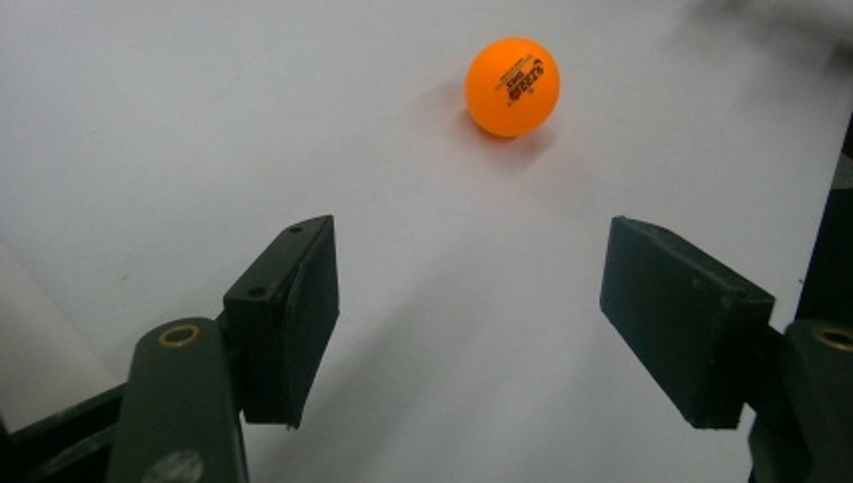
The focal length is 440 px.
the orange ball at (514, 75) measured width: 3.7 cm
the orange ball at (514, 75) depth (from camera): 16.8 cm
